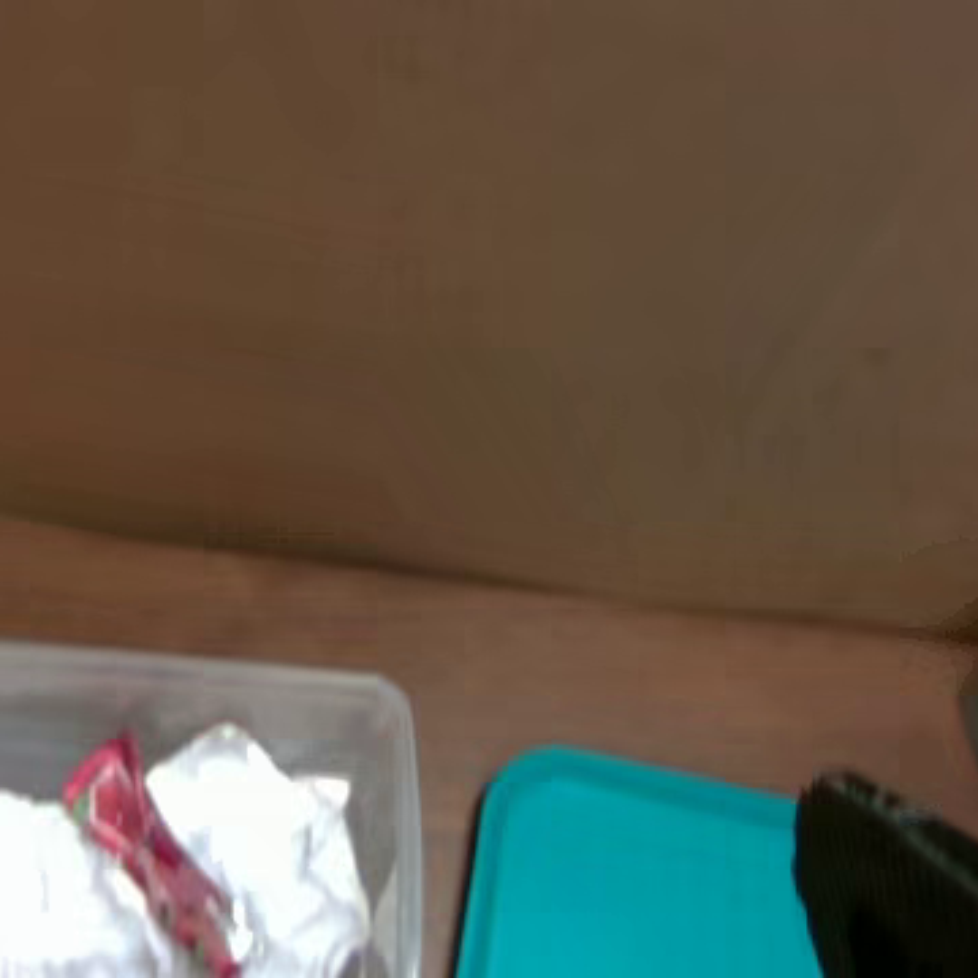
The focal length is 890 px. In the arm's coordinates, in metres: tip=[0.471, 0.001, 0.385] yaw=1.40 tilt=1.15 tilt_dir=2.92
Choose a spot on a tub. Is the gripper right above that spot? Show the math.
Tub: at (52, 677)
Where the gripper would land: below the image
Gap right in the image: about -0.119 m
Gap up in the image: about 0.164 m
Image right, in the arm's axes = (cos(yaw), sin(yaw)) = (cos(1.40), sin(1.40)) = (0.170, 0.985)
Image up, in the arm's axes = (-sin(yaw), cos(yaw)) = (-0.985, 0.170)
Move = gap right * image right + gap up * image up = -0.119 * (0.170, 0.985) + 0.164 * (-0.985, 0.170) = (-0.182, -0.089) m
New position = tip + move = (0.471, 0.001) + (-0.182, -0.089) = (0.289, -0.088) m
Distance to move = sqrt((-0.182)^2 + (-0.089)^2) = 0.203 m
Lined up (within 0.02 m)? 0.203 >= 0.02, so no
